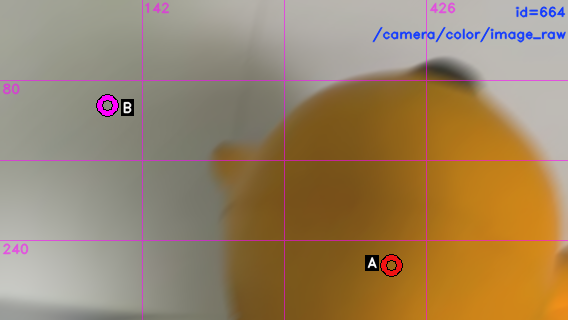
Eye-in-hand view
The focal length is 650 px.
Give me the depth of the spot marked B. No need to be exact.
253 mm.
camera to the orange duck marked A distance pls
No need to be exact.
73 mm.
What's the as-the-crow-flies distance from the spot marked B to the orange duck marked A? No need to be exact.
199 mm.
